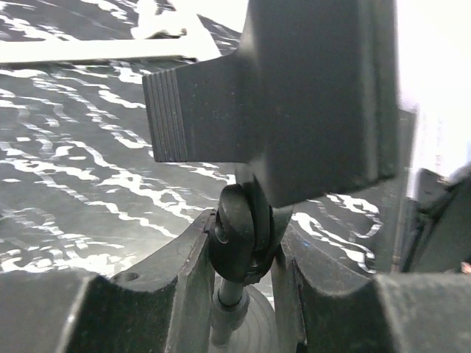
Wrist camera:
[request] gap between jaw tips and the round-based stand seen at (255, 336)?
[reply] Estimated at 19.7 centimetres.
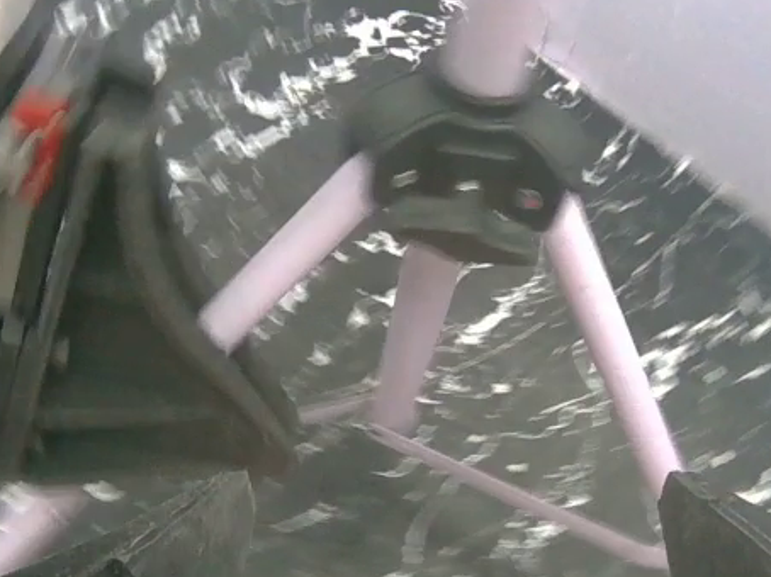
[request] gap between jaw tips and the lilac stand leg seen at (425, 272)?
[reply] Estimated at 11.4 centimetres.
